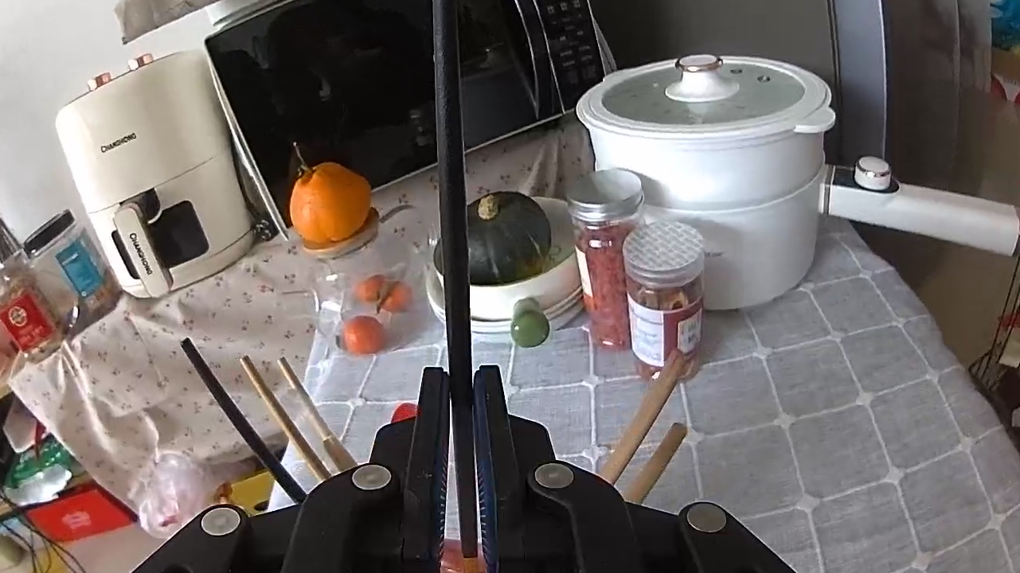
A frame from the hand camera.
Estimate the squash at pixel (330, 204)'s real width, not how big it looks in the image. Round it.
The squash at pixel (330, 204): about 7 cm.
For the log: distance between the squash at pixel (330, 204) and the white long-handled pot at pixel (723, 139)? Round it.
The distance is about 32 cm.
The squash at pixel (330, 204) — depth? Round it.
Close to 42 cm.
